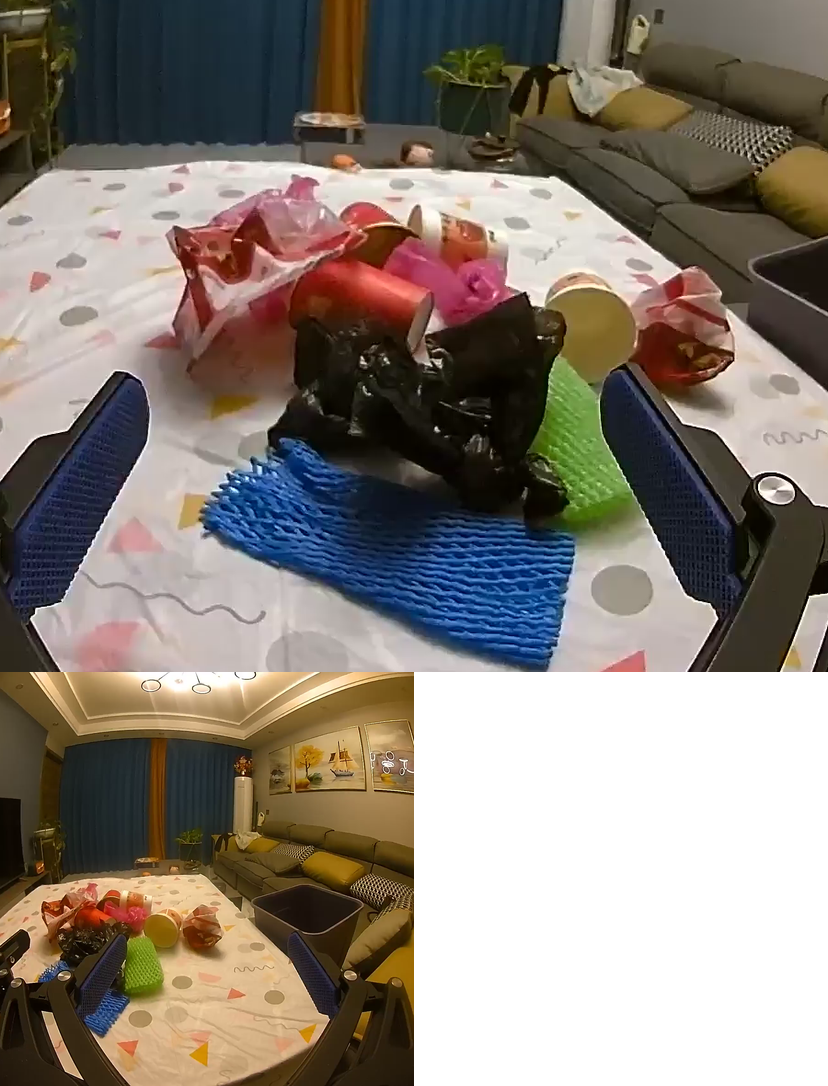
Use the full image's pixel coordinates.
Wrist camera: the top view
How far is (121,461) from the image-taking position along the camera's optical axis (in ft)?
0.32

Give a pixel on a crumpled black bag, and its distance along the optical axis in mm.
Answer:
(438, 409), 283 mm

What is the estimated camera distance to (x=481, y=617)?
0.22m

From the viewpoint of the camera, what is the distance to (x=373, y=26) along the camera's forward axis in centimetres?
297.8

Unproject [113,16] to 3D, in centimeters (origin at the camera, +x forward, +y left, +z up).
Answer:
(254.0, 177.0, 180.5)

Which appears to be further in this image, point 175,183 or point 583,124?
point 583,124

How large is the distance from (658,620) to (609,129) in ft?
8.82

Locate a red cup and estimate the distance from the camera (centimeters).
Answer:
[364,304], 36.5 centimeters

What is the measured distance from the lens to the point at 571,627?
0.22m

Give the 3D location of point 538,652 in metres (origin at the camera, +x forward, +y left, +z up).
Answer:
(0.206, -0.053, -0.136)

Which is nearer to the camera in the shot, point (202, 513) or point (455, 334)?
point (202, 513)

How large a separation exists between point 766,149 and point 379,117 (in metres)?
2.31

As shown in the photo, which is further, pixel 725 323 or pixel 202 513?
pixel 725 323

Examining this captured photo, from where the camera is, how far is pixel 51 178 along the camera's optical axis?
63.2 cm

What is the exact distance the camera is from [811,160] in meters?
1.58

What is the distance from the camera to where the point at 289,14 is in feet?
9.26

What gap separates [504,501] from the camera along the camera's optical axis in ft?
0.91

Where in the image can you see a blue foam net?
(402, 547)

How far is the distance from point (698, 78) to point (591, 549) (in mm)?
2793

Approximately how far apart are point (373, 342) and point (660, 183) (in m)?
1.84
